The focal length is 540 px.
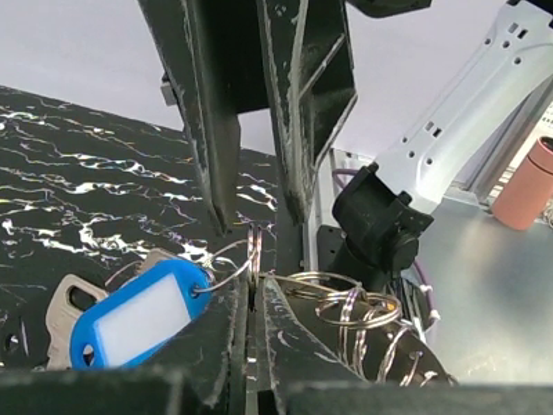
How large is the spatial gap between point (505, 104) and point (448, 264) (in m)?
0.285

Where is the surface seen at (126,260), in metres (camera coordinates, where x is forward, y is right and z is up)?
(0.554, -0.156, -0.055)

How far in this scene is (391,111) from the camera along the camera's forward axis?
83.6cm

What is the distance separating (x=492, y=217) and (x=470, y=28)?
11.25 inches

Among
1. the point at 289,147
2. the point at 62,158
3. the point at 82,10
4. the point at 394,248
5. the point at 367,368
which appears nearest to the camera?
the point at 367,368

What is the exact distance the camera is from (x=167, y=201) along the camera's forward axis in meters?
0.648

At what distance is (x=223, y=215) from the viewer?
167mm

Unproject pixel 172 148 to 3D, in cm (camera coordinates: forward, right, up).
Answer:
(73.8, -14.3, 8.0)

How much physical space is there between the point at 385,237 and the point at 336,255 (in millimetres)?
92

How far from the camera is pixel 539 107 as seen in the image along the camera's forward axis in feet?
2.587

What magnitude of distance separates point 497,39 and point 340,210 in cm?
21.0

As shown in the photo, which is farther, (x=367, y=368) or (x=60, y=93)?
(x=60, y=93)

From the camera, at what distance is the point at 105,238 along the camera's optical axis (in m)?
0.568

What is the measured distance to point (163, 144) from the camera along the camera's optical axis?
2.427 feet

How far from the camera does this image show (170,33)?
167mm

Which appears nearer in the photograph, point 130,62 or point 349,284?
point 349,284

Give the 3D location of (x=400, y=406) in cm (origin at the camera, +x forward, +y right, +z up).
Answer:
(3.7, 0.9, -1.4)

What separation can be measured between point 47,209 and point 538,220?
2.425ft

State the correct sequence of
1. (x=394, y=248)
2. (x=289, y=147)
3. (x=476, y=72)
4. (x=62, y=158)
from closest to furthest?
(x=289, y=147) → (x=476, y=72) → (x=394, y=248) → (x=62, y=158)

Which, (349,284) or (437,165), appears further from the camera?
(349,284)

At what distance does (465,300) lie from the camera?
26.12 inches

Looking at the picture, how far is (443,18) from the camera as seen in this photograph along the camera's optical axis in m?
0.754

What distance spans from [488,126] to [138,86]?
50.0 centimetres
